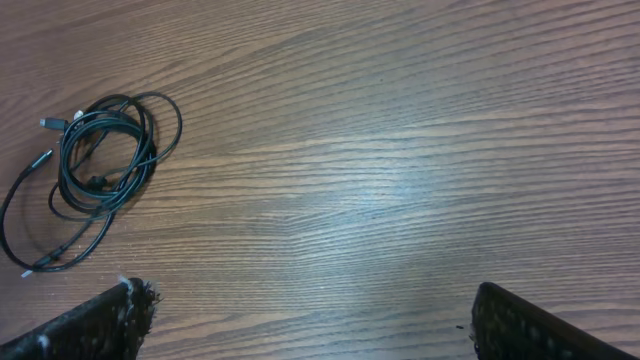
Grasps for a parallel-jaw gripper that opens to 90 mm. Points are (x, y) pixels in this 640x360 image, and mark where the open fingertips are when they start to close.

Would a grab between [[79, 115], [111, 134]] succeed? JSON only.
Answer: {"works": false, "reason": "slips"}

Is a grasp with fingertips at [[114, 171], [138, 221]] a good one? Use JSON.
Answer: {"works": true}

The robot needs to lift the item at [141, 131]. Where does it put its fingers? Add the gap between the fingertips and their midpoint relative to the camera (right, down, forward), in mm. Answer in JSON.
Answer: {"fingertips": [[78, 105], [110, 149]], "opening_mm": 81, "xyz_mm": [-267, -62, 385]}

